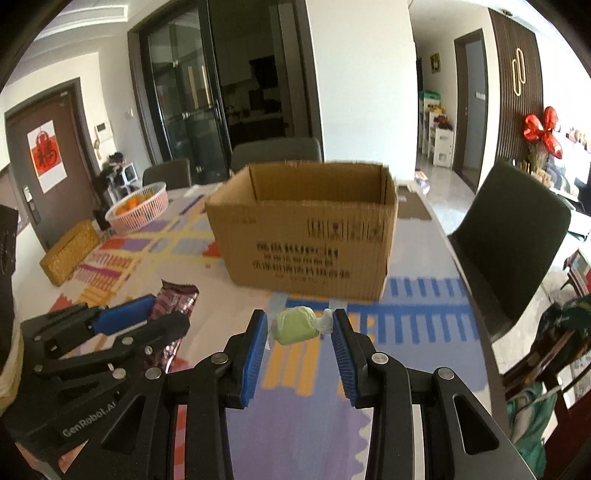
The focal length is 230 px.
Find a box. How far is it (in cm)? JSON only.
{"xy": [294, 227], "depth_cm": 25.2}
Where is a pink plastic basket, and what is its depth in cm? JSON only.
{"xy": [146, 212], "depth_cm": 59.3}
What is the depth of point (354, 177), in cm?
33.6
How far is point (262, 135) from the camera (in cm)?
315.8
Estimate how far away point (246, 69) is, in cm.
264.3
